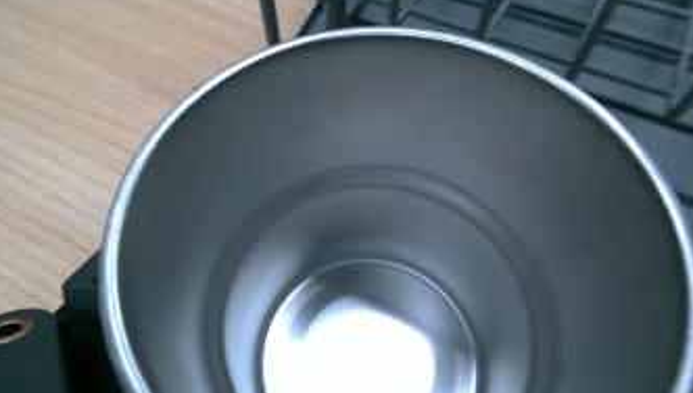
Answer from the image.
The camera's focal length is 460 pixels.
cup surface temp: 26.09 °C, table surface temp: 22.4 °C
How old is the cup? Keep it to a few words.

Can't tell from the photo.

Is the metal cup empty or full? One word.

Empty

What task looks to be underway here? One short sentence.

The gripper seems to be moving a metal cup to or from a black wire rack.

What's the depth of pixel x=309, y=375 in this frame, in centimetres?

9.9

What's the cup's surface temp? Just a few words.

26.09 °C

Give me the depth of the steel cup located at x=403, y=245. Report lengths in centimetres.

10.2

